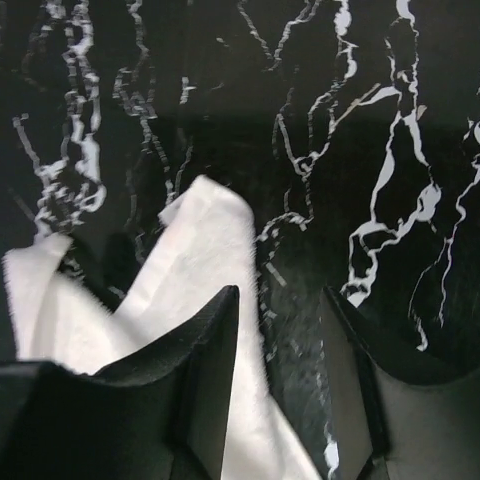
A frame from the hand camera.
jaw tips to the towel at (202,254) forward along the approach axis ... 3 in
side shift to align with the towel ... 2 in to the left
